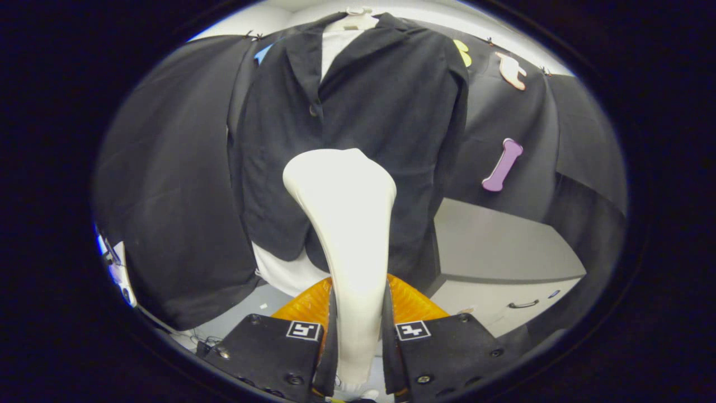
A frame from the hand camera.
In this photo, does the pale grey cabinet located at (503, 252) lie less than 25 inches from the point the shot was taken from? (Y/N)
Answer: Y
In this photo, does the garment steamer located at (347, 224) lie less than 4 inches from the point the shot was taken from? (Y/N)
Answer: N
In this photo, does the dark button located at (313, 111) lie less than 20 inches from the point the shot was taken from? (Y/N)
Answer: Y
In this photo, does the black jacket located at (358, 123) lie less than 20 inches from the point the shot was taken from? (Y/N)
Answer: Y
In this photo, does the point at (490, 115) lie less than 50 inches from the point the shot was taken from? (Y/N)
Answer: Y
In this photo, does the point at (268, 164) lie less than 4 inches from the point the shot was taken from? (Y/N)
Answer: N
